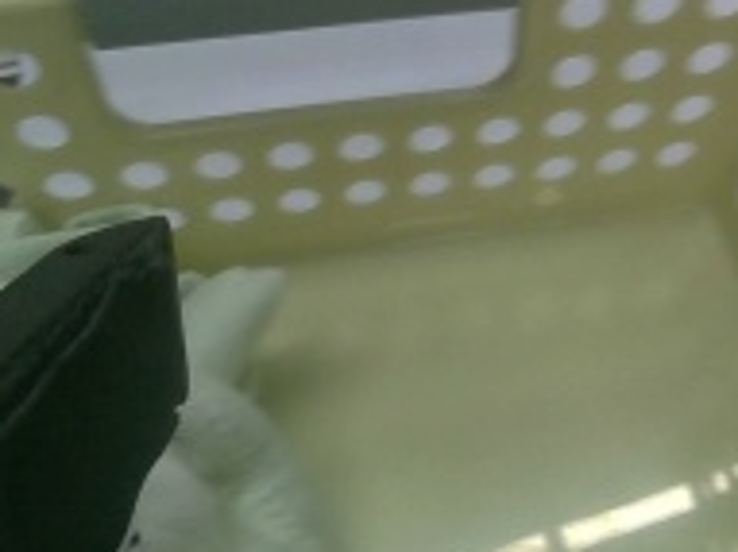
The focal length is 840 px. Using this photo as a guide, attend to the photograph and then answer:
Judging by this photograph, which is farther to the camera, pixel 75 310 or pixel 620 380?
pixel 620 380

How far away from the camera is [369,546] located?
0.174m

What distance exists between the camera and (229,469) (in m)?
0.147

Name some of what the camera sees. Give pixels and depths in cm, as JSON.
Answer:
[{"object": "crumpled pale cloth", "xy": [226, 476], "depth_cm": 14.7}]

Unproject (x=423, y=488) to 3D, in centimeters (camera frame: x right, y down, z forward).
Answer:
(1.2, 4.4, 17.9)

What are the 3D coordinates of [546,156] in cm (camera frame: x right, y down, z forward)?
(4.1, -2.7, 18.8)

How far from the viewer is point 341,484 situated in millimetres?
180

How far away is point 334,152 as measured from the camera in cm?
17.9

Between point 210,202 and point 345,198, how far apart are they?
0.030 metres

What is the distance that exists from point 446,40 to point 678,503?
144 mm

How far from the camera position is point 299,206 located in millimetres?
191

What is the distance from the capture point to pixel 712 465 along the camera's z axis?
0.178 metres

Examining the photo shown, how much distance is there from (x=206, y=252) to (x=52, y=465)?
0.425ft

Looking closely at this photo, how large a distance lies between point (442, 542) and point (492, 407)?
31mm

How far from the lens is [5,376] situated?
0.226ft

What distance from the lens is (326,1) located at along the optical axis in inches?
5.84

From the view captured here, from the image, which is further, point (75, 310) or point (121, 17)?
point (121, 17)

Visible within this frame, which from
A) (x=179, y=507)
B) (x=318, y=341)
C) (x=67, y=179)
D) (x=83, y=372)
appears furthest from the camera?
(x=318, y=341)
